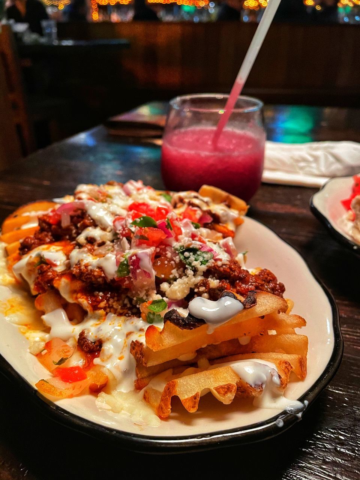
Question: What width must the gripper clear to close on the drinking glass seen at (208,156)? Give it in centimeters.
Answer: 7.7 cm or so.

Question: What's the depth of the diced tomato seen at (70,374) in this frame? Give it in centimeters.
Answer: Its depth is about 24.0 cm.

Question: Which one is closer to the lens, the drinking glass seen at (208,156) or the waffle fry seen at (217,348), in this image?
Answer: The closer one is the waffle fry.

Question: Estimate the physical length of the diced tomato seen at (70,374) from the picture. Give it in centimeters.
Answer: I'd put the diced tomato seen at (70,374) at 1.5 cm.

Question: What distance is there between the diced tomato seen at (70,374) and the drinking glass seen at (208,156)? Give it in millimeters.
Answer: Around 212 mm, point to point.

